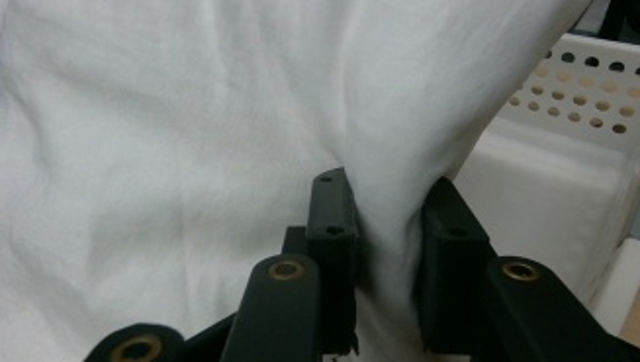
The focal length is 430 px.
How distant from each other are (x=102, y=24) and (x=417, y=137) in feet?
0.363

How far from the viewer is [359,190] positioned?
0.304ft

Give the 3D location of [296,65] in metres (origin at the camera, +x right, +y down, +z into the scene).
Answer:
(-0.006, -0.031, 0.113)

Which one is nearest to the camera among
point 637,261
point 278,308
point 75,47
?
point 278,308

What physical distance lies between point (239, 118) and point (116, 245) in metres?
0.054

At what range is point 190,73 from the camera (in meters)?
0.132

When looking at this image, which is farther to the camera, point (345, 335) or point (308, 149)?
point (308, 149)

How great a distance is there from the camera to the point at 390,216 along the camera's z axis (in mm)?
88

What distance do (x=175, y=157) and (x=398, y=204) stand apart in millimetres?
78

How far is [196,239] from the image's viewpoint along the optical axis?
13.0cm

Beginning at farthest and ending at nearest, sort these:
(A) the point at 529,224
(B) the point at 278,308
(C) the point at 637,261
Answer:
(A) the point at 529,224 → (C) the point at 637,261 → (B) the point at 278,308

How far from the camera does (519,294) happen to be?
63 millimetres

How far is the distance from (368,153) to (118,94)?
9.3 cm

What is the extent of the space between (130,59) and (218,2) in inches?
1.42

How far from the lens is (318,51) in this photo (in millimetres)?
105

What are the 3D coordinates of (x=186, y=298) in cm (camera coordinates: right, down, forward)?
(-3.9, 3.5, 12.6)

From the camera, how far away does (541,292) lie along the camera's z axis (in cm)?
6.3

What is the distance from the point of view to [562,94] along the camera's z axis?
1.006 ft

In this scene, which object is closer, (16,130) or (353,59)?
(353,59)

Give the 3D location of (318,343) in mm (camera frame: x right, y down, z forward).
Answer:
(0, 21, 56)

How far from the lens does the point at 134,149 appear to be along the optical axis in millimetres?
137

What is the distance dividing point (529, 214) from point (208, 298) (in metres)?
0.242

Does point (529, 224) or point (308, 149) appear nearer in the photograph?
point (308, 149)
